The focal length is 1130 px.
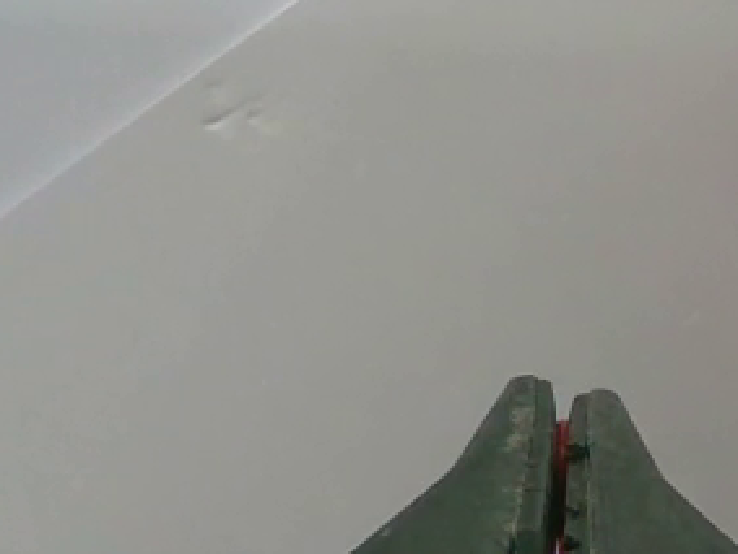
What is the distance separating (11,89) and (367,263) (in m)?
0.17

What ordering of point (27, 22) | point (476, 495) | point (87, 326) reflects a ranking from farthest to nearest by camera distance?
point (87, 326)
point (27, 22)
point (476, 495)

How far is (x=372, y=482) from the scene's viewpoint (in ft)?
1.98

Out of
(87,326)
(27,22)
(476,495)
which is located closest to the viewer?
(476,495)

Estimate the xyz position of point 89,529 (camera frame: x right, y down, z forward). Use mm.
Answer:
(-137, 128, 602)

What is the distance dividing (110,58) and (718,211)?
0.982ft

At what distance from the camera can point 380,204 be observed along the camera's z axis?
54.8 centimetres

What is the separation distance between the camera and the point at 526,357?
0.58m

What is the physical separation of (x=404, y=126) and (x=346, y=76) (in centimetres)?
3.5

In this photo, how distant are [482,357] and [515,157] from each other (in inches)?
4.22

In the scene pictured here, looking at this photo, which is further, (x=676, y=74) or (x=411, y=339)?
(x=411, y=339)

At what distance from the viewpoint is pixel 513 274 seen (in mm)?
566

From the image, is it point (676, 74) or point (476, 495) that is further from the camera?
point (676, 74)

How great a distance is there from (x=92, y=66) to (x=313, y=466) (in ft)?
0.74

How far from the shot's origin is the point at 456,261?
56.1 centimetres

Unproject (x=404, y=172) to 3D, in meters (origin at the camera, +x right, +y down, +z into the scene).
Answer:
(0.019, -0.050, 0.543)

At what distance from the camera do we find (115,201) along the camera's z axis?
0.54 metres

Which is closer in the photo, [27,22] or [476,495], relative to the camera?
[476,495]

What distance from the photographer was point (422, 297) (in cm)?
56.7

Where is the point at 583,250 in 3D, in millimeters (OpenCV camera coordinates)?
(110, -13, 563)

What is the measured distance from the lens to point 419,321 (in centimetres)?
57.2

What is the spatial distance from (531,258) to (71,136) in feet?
0.72

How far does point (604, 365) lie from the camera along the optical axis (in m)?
0.59
